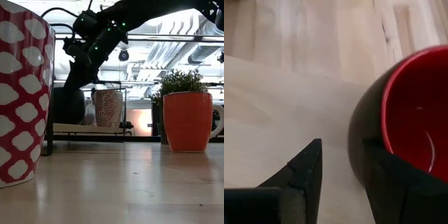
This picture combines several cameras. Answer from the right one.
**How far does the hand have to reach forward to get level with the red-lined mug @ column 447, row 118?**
Approximately 41mm.

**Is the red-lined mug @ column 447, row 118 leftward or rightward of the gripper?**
Right.

